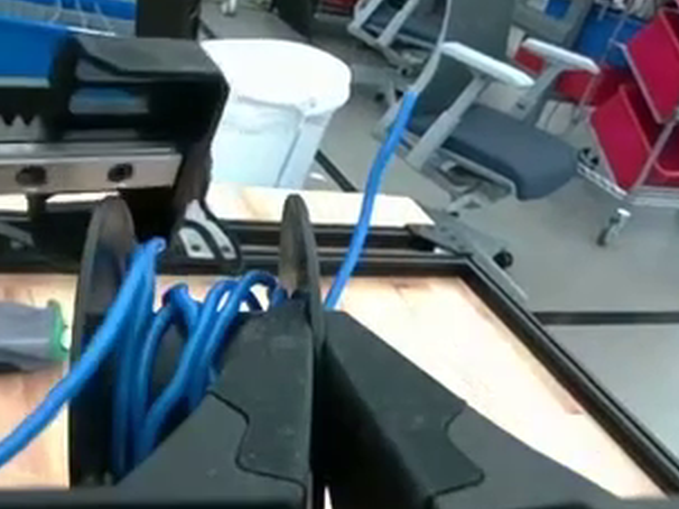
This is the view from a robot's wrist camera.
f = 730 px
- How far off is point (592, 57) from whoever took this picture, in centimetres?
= 337.2
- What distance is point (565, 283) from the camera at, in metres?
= 2.798
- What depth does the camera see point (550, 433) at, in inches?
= 25.7
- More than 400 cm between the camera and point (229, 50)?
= Nope.
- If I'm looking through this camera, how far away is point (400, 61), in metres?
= 3.664
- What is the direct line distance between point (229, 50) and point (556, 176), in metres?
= 0.972
